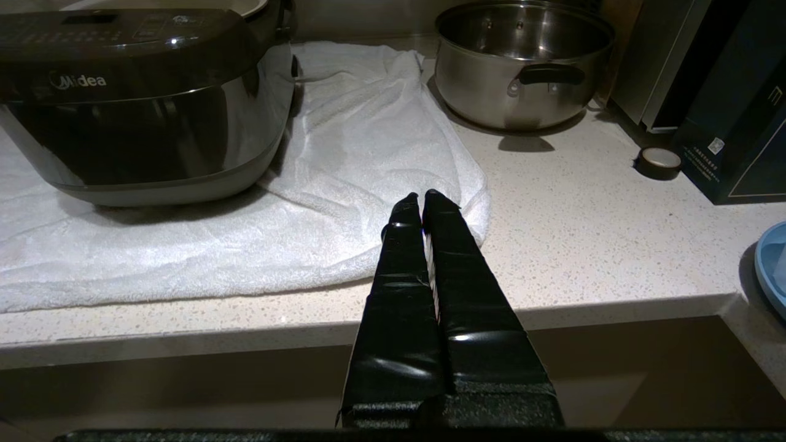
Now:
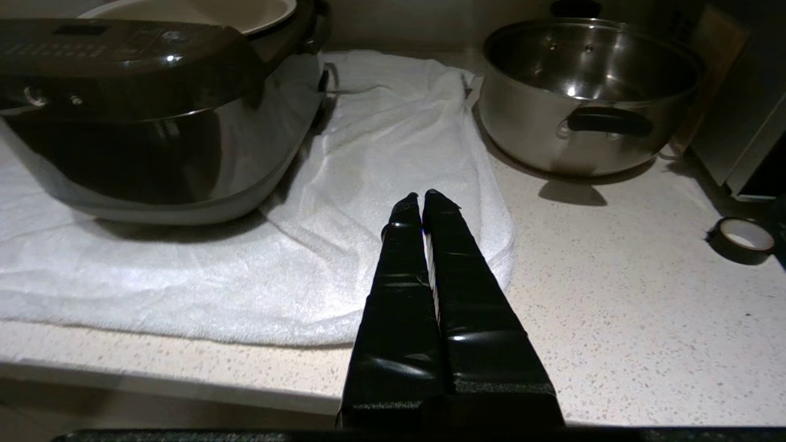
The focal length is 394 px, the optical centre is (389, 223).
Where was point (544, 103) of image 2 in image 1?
[494, 67]
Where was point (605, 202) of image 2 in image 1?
[553, 148]
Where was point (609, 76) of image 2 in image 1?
[541, 47]
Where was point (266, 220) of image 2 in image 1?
[267, 191]
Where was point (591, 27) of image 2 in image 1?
[521, 6]
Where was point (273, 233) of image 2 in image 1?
[276, 201]
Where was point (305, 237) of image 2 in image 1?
[309, 200]
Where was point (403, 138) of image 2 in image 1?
[373, 114]
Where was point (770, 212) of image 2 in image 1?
[675, 139]
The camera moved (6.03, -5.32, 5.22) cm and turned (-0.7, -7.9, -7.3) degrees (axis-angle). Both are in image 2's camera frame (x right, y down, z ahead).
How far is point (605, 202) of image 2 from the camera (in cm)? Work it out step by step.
Match in image 1: (553, 148)
Lens distortion: small
Without the rotation = (553, 148) rotated by (0.7, 7.9, 7.3) degrees = (631, 164)
Parallax in y = 164 - 202 = -38 px
Pixels from centre = 164 - 223 = -59 px
Depth = (focal length * move down - pixels from centre * move ahead) / parallax = (394 * (-5.32) - (-59) * 5.22) / (-38) = (-2096.08 - (-307.98)) / (-38) = -1788.1 / (-38) = 47.1 cm
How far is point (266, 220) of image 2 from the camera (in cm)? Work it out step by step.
Match in image 1: (267, 191)
Lens distortion: small
Without the rotation = (267, 191) rotated by (0.7, 7.9, 7.3) degrees = (329, 176)
Parallax in x = 329 - 266 = 63 px
Pixels from centre = 329 - 389 = -60 px
Depth = (focal length * move right - pixels from centre * move ahead) / parallax = (394 * 6.03 - (-60) * 5.22) / 63 = (2375.82 - (-313.2)) / 63 = 2689.02 / 63 = 42.7 cm
